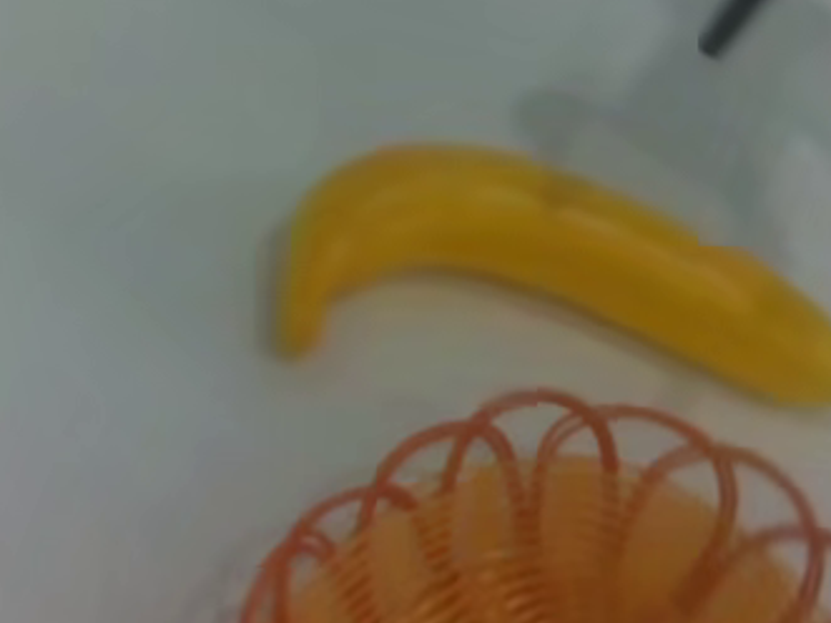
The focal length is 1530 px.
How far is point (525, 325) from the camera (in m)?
0.480
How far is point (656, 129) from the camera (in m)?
0.587
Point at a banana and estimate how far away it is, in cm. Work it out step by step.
Location: (480, 212)
Edge pixels: (288, 243), (800, 291)
Size in pixels = sqrt((800 - 288)^2 + (291 - 243)^2) = 514 px
Real size: about 16.2 cm
Depth = focal length * real size / size in pixels = 1530 * 16.2 / 514 = 48.2 cm
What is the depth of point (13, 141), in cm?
48.8
